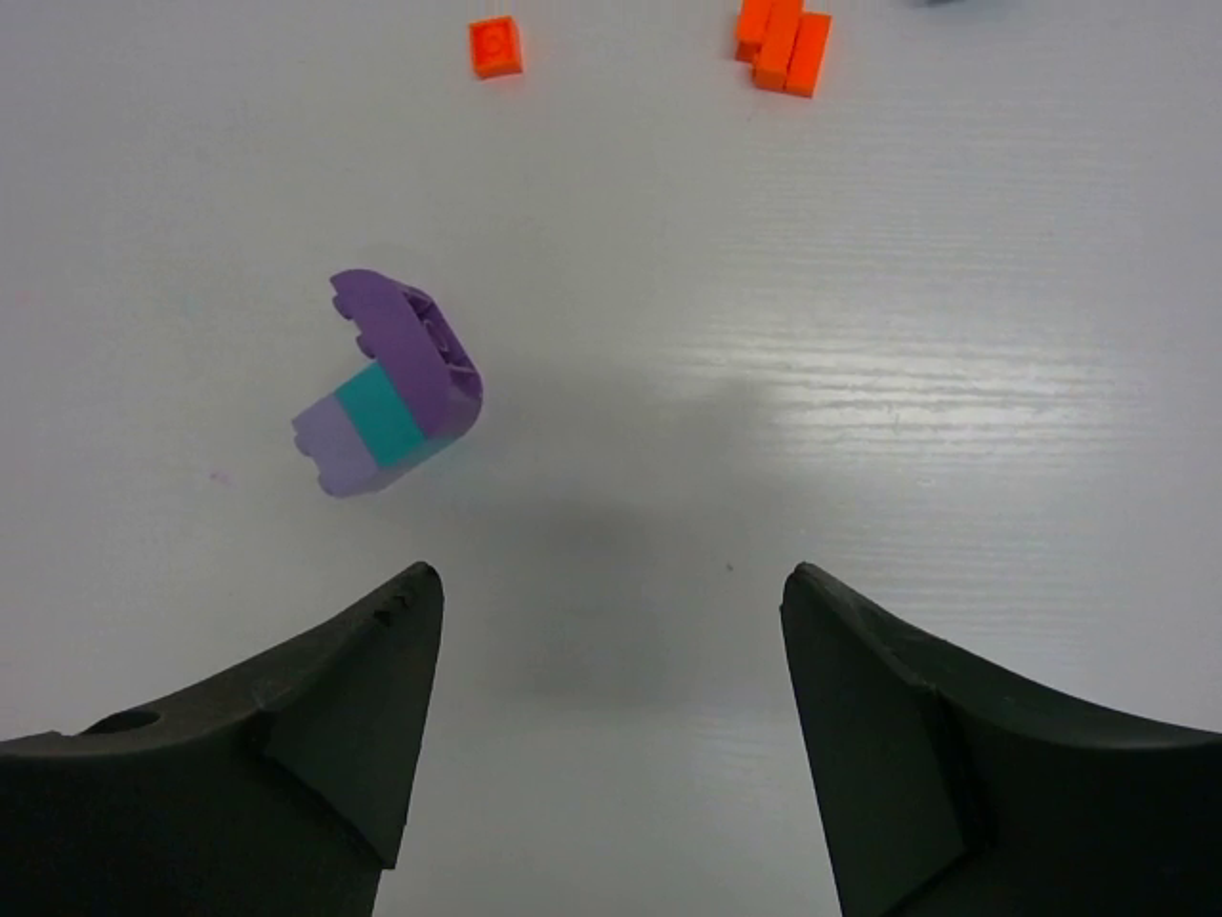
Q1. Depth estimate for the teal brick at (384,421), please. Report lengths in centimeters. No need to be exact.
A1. 25 cm

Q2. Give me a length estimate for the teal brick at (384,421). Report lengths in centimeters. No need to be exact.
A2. 3 cm

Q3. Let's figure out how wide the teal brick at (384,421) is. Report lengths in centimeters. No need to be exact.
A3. 2 cm

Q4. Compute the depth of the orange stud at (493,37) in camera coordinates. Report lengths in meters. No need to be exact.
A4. 0.26 m

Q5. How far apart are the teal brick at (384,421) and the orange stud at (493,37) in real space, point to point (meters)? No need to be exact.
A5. 0.14 m

